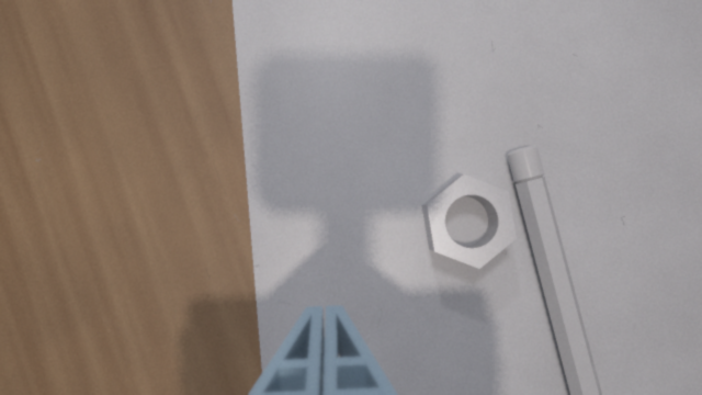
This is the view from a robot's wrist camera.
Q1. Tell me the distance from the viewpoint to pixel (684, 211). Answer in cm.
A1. 19.3 cm

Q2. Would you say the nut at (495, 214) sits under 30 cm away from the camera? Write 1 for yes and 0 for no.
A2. 1

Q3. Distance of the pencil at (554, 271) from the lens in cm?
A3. 18.3 cm

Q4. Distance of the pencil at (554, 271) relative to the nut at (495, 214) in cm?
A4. 2.6 cm

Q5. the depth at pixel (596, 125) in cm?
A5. 19.4 cm

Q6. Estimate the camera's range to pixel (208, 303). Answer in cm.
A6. 19.2 cm

